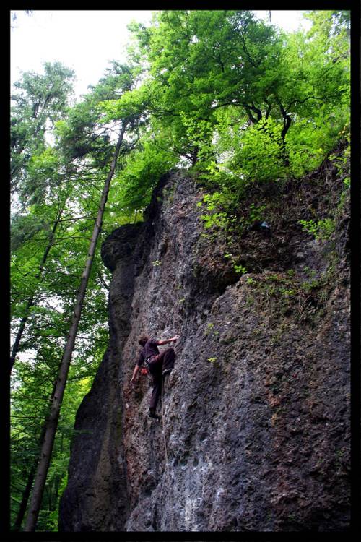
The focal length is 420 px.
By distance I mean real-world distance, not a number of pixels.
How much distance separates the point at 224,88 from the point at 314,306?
727 cm

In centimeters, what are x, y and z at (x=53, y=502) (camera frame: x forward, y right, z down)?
(1991, -597, 1091)

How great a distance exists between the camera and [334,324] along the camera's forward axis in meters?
6.89

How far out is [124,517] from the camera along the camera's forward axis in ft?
39.5

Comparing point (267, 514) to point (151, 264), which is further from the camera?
point (151, 264)

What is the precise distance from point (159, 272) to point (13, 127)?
800 cm

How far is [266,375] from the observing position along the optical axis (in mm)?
6969

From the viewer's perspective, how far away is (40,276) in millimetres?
14922

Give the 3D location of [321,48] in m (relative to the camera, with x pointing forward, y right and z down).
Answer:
(11.66, 3.90, -6.13)

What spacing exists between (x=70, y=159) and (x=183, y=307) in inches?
321

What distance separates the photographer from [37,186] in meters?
14.4

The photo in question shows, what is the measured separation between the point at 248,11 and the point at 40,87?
9869 mm

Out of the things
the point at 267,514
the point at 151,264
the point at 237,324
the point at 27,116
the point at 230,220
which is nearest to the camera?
the point at 267,514

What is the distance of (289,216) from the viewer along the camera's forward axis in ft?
30.6

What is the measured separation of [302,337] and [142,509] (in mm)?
6473

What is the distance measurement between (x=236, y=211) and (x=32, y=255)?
9.52 m

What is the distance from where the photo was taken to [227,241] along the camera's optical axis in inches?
378

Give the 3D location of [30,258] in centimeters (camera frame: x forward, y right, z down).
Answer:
(1582, -561, -47)

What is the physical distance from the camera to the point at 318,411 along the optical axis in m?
6.27

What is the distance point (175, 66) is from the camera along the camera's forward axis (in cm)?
1288

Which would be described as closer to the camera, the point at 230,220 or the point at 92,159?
the point at 230,220

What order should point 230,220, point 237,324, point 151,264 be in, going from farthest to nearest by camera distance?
point 151,264
point 230,220
point 237,324

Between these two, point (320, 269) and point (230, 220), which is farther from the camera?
point (230, 220)
